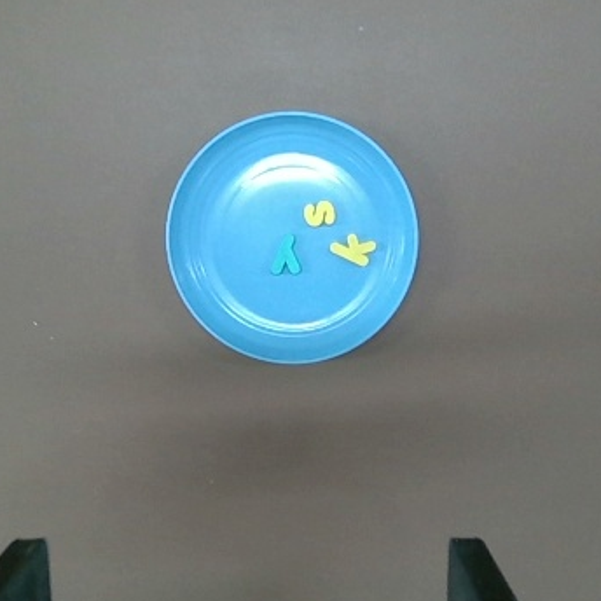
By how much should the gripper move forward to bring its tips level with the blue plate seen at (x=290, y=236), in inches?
15.3
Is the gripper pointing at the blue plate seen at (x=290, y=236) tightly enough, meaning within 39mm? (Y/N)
N
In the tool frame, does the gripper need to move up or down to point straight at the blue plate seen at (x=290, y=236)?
up
